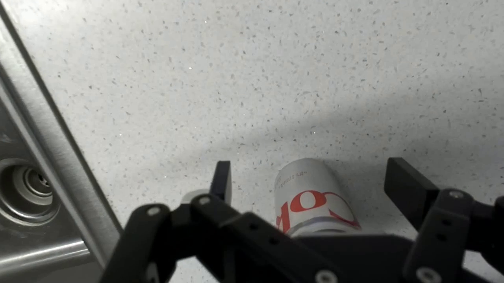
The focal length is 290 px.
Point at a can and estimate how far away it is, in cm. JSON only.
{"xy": [312, 207], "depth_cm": 19.0}
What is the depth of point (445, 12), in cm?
21.5
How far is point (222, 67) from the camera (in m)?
0.236
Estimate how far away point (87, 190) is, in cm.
27.9
